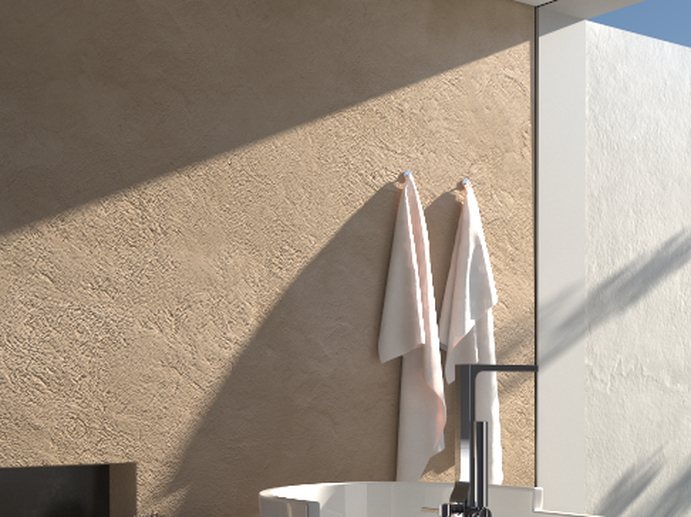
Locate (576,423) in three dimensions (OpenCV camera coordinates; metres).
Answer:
(1.21, 0.87, 6.50)

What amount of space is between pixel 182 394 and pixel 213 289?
465mm

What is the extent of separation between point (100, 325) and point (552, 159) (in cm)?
265

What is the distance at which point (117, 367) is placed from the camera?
5.06m

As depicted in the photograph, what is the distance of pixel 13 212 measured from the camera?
4.88m

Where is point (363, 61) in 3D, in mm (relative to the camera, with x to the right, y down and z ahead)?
(86, -895, 5897)

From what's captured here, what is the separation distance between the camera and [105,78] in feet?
16.9

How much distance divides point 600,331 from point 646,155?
1053mm

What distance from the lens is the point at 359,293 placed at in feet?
18.9

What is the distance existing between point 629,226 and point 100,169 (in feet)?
10.1

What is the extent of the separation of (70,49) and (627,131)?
3184 millimetres

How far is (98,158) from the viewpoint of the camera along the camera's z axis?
510 centimetres

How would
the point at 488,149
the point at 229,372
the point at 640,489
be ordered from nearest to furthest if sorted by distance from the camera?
the point at 229,372 → the point at 488,149 → the point at 640,489

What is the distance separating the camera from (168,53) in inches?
210

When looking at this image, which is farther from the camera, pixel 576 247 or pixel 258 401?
pixel 576 247

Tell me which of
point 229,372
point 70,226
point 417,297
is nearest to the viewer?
point 70,226

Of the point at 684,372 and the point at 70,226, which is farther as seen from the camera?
the point at 684,372

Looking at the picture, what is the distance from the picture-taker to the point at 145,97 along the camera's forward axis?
5.24 meters

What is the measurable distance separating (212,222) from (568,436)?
7.55ft

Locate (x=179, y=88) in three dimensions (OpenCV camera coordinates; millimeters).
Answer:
(-677, -691, 5335)

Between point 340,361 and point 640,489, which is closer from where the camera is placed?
point 340,361

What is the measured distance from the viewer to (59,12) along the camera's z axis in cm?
506

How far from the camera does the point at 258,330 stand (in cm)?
544
